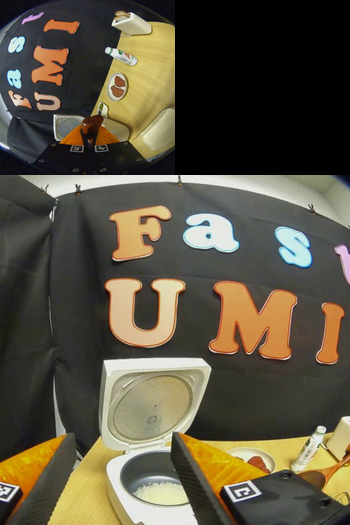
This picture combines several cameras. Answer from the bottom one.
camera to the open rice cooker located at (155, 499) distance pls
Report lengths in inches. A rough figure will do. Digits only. 15
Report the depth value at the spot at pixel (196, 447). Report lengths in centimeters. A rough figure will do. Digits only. 12
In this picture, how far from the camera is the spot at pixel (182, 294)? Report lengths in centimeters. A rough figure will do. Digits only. 79
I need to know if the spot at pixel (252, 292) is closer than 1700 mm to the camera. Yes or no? Yes.
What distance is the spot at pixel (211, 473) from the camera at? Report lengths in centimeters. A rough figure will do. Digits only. 9
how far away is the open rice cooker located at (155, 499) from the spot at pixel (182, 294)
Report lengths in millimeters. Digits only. 782
